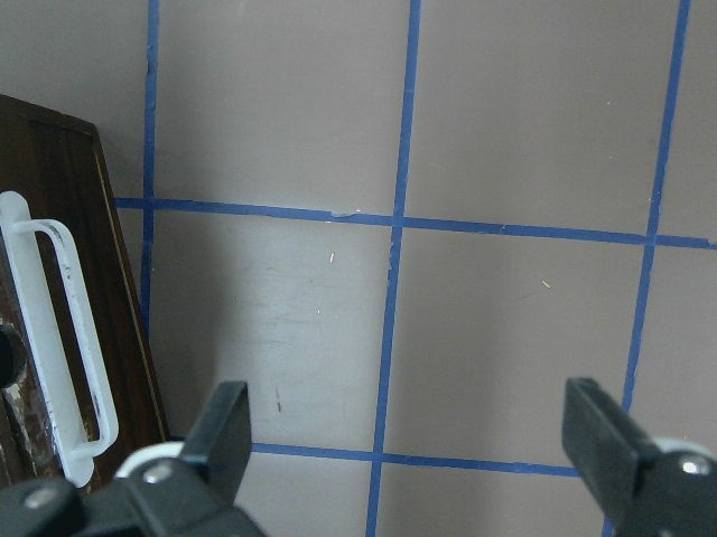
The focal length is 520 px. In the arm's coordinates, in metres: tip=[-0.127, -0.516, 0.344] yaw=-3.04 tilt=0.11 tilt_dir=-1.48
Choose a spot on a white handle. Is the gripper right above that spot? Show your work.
White handle: at (75, 452)
Spot straight below the gripper: (388, 272)
Error right in the image ≈ -0.213 m
Error up in the image ≈ -0.101 m
Image right, in the arm's axes = (cos(yaw), sin(yaw)) = (cos(-3.04), sin(-3.04)) = (-0.995, -0.101)
Image up, in the arm's axes = (-sin(yaw), cos(yaw)) = (0.101, -0.995)
Move = error right * image right + error up * image up = -0.213 * (-0.995, -0.101) + (-0.101) * (0.101, -0.995) = (0.202, 0.122) m
New position = tip + move = (-0.127, -0.516) + (0.202, 0.122) = (0.075, -0.394) m
Distance to move = sqrt(0.202^2 + 0.122^2) = 0.236 m
Lined up (within 0.02 m)? 0.236 >= 0.02, so no
